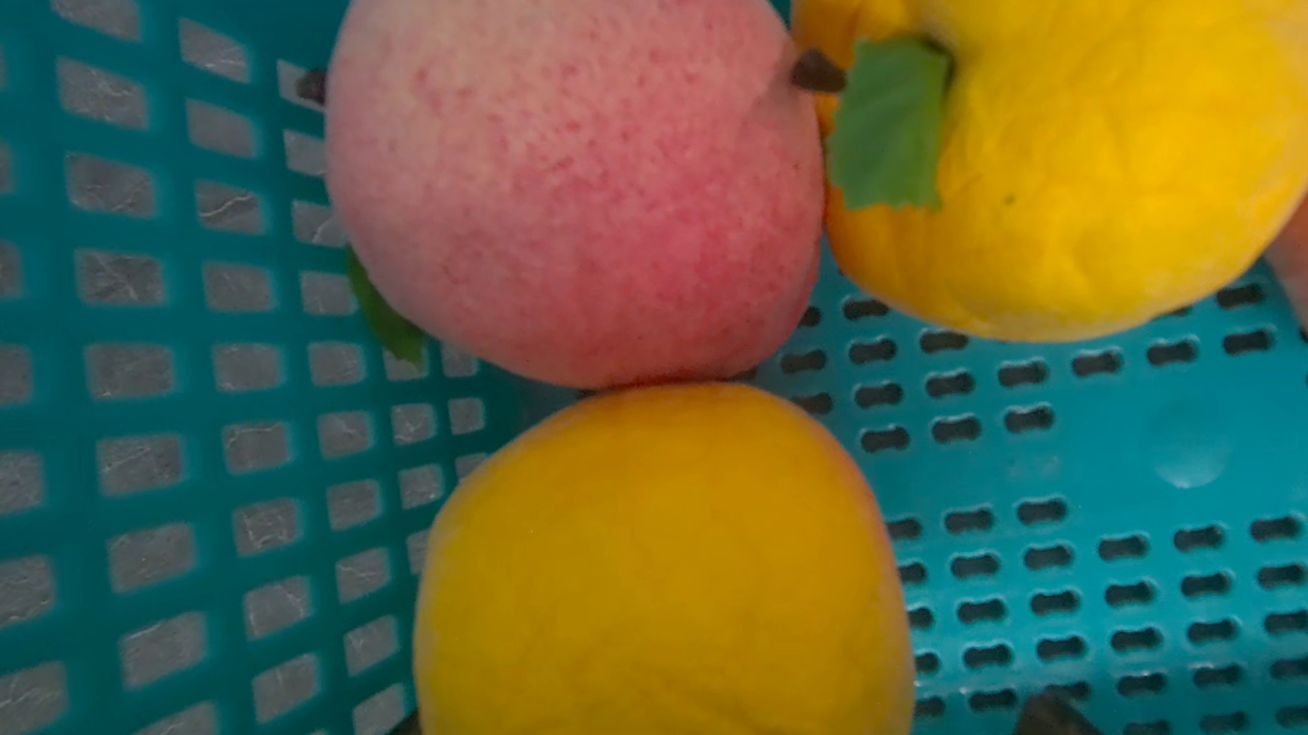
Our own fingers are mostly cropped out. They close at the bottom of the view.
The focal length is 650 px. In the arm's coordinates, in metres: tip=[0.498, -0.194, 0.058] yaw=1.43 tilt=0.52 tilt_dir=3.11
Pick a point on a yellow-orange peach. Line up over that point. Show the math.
Yellow-orange peach: at (658, 654)
Spot straight below the gripper: (738, 723)
Offset right in the image ≈ -0.008 m
Offset up in the image ≈ 0.019 m
Image right, in the arm's axes = (cos(yaw), sin(yaw)) = (cos(1.43), sin(1.43)) = (0.140, 0.990)
Image up, in the arm's axes = (-sin(yaw), cos(yaw)) = (-0.990, 0.140)
Move = offset right × image right + offset up × image up = -0.008 × (0.140, 0.990) + 0.019 × (-0.990, 0.140) = (-0.020, -0.005) m
Goal = tip + move = (0.498, -0.194) + (-0.020, -0.005) = (0.478, -0.199) m
Length of the move = √((-0.020)² + (-0.005)²) = 0.021 m
Lined up to begin with (within 0.02 m)? 0.021 ≥ 0.02, so no
